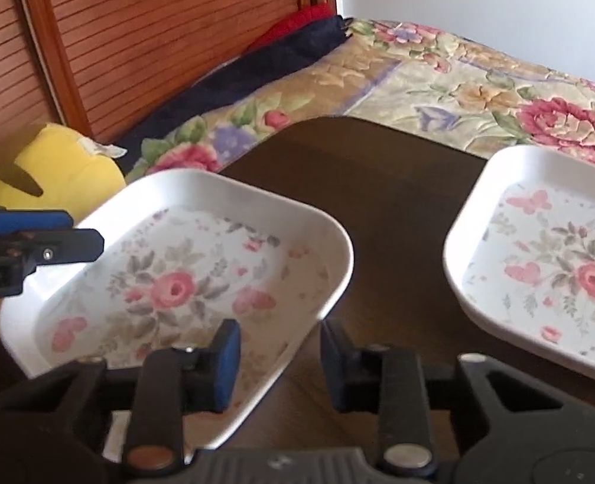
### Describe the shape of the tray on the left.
It is a shallow rectangle with rounded corners and a raised rim.

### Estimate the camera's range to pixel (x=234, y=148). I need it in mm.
692 millimetres

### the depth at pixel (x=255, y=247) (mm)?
221 millimetres

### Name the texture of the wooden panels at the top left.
Horizontal slats

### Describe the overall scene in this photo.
Two white trays with pink flowers and butterflies sit on a dark brown surface, with black gripper parts in the foreground. Behind them is a bed with a floral cover, next to reddish-brown slatted wood. A soft-looking yellow object is at the left edge.

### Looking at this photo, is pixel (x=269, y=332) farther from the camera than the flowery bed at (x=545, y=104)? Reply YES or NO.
NO

